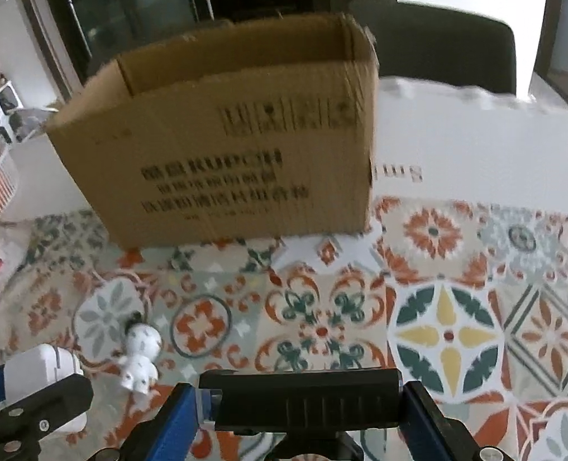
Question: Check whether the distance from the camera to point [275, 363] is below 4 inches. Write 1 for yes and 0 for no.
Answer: 0

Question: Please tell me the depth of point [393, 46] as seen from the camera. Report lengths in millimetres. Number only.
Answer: 613

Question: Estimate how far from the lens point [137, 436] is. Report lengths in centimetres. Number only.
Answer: 7.7

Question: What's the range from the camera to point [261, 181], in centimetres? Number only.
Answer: 24.3

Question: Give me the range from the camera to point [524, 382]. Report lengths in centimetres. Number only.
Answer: 17.8

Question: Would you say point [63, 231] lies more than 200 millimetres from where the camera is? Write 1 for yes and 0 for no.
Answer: 1

